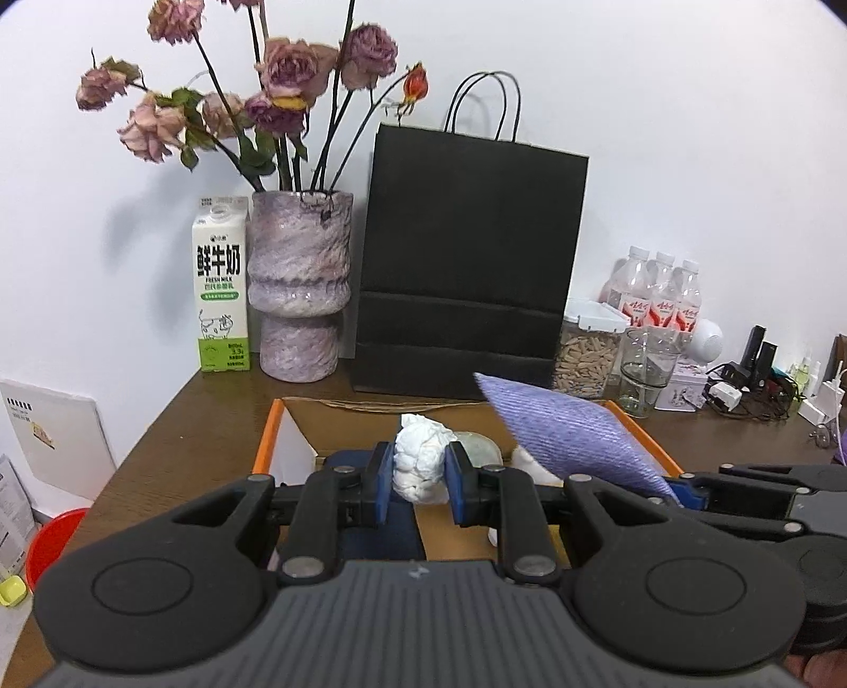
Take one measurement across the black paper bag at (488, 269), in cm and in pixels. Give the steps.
Actual span ≈ 25.0 cm
Opposite edges: (363, 256), (570, 279)
Span in the image = √((570 − 363)² + (279 − 256)²) = 208 px
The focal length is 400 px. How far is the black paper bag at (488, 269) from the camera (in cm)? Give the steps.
Distance = focal length × actual span / span in the image = 400 × 25.0 / 208 = 48.1 cm
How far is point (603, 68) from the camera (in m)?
0.443
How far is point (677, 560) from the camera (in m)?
0.051
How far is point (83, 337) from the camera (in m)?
0.564
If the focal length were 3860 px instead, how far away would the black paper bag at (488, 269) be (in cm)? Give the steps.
Distance = focal length × actual span / span in the image = 3860 × 25.0 / 208 = 463.9 cm
